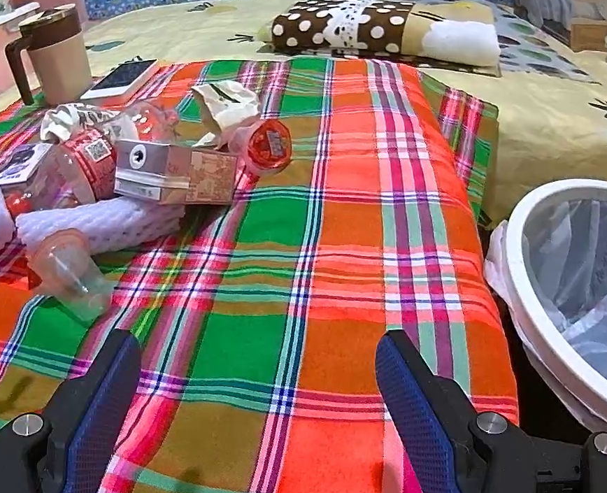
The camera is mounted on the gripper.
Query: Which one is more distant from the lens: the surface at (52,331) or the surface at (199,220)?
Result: the surface at (199,220)
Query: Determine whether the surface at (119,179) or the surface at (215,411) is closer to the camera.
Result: the surface at (215,411)
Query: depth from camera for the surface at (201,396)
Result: 18.7cm
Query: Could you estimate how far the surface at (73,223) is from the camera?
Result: 23.2cm
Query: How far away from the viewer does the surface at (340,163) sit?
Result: 33.6cm
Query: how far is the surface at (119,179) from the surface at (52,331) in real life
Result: 10.6cm
